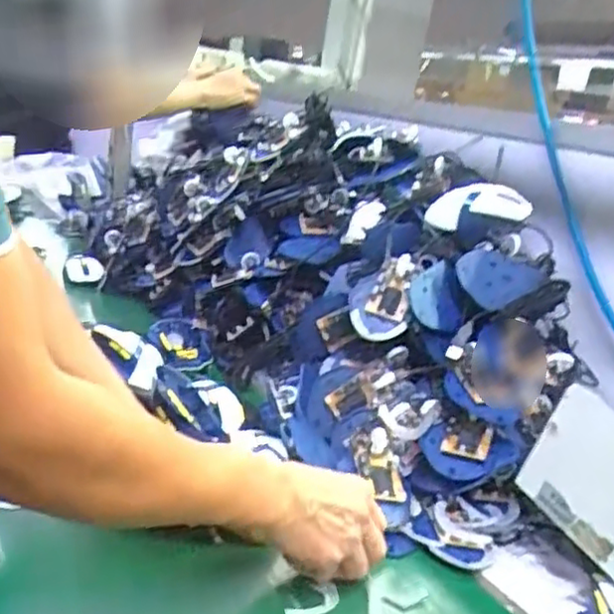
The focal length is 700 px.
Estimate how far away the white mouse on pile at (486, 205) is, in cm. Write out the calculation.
Endpoints: (423, 219), (531, 203)
Real size ~ 14.1 cm
Size in the image = sqrt((531 - 423)**2 + (219 - 203)**2) = 109 px
Distance = focal length * real size / size in the image = 700 * 14.1 / 109 = 90.6 cm
